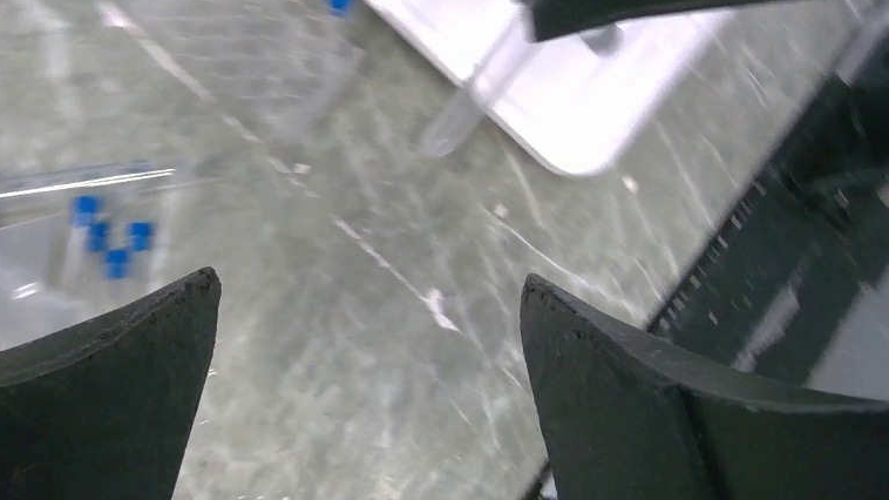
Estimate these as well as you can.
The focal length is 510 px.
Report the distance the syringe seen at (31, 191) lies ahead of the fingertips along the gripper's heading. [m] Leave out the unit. 0.129
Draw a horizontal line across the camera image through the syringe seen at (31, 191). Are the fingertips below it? yes
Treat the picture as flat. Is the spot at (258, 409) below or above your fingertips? below
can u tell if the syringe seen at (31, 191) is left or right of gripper left
